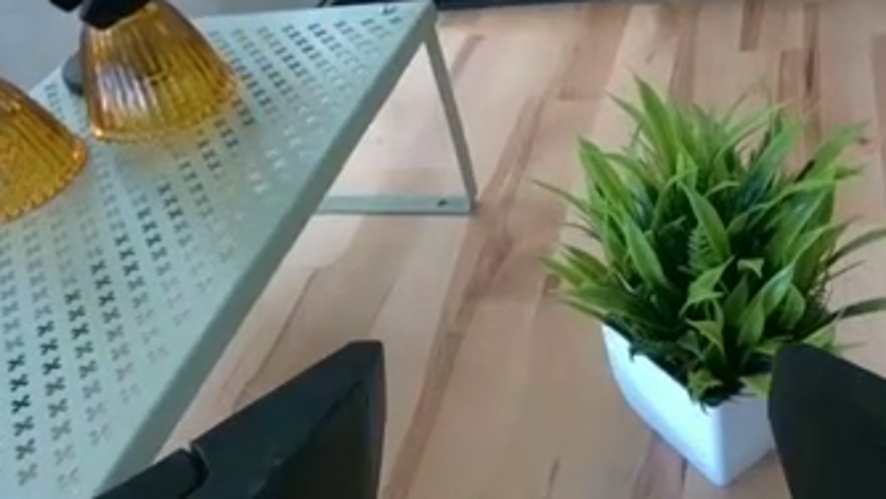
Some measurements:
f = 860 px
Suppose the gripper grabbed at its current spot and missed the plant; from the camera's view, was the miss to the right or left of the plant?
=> Left.
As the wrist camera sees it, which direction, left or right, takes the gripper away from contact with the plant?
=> Left.
